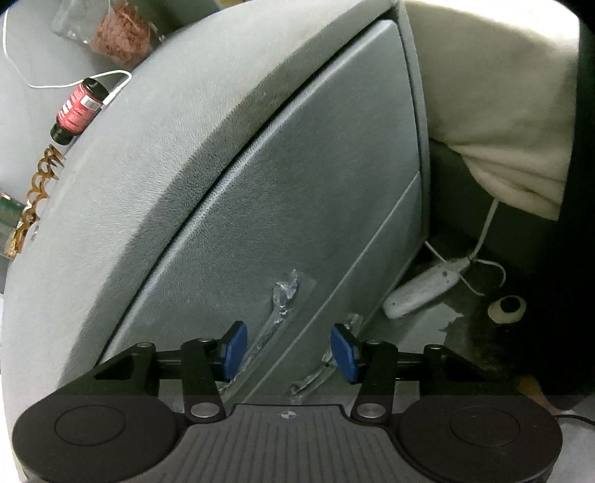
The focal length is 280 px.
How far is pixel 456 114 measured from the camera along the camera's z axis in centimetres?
20.3

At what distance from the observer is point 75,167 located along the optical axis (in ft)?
0.647

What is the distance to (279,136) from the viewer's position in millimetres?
120

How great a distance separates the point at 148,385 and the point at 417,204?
0.314 m

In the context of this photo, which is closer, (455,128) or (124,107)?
(124,107)

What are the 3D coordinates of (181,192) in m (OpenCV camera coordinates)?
(-0.043, -0.030, 0.103)

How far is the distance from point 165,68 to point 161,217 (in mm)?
184

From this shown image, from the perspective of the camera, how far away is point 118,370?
78 mm

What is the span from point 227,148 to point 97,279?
7.8 cm

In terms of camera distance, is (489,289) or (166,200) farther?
(489,289)

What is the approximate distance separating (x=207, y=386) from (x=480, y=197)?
1.183 ft

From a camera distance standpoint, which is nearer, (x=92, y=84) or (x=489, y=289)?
(x=92, y=84)

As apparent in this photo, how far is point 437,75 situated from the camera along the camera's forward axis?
0.598 feet

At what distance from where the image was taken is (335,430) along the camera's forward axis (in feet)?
0.176

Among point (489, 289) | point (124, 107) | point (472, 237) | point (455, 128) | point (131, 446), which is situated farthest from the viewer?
point (489, 289)

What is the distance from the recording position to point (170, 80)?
152 mm

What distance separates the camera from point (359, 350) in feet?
0.338

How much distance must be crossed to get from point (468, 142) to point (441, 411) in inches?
10.94

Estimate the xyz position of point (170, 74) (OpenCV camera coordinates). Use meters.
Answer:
(-0.090, -0.148, 0.161)

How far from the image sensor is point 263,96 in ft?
0.337

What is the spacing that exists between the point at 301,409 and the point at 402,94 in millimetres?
207

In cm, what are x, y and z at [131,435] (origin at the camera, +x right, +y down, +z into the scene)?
(-3.4, 3.7, 4.6)

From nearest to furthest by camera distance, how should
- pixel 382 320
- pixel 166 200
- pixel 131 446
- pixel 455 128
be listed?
pixel 131 446 → pixel 166 200 → pixel 455 128 → pixel 382 320
